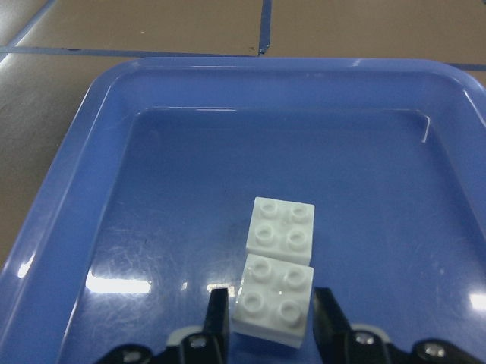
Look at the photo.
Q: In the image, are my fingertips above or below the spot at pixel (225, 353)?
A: above
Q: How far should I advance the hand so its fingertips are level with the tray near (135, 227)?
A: 47 millimeters
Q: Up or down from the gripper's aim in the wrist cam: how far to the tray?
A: up by 26 millimeters
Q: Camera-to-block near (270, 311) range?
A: 156 millimeters
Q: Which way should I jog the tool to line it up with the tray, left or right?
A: left
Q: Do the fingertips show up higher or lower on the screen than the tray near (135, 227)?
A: lower
